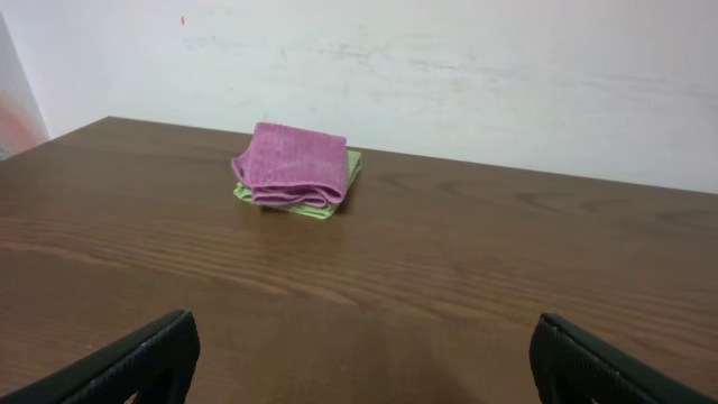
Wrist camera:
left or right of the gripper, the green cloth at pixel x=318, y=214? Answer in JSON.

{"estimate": "left"}

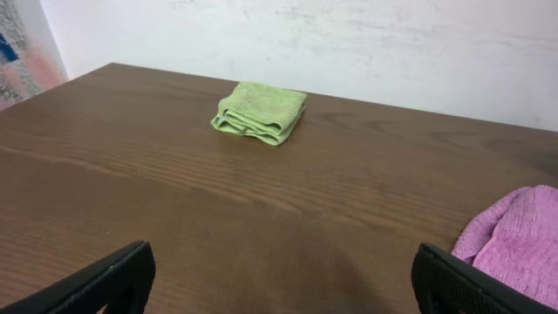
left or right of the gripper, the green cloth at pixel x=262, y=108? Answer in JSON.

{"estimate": "left"}

